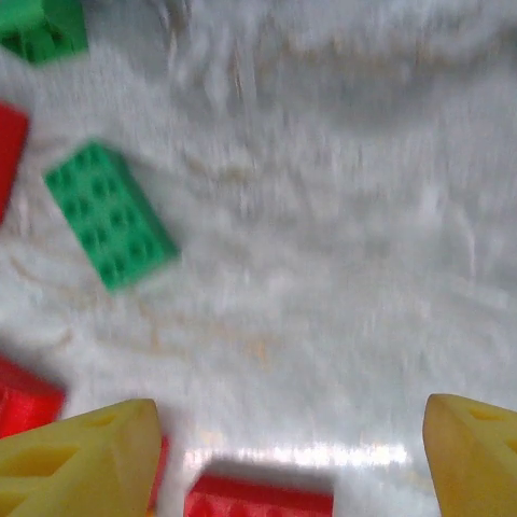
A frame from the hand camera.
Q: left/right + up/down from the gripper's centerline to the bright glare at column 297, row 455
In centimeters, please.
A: Right by 0.4 cm, then down by 9.1 cm
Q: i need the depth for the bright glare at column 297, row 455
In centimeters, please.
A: 19.1 cm
